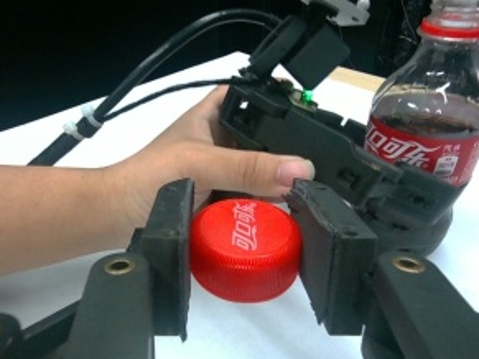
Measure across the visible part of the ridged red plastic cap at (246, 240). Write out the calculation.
Real span ≈ 2.8 cm
Edge pixels: (246, 198), (246, 302)
Span in pixels = 302 − 198 = 104 px
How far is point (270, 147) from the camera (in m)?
0.183
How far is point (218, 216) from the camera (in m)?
0.093
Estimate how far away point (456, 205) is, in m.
0.279
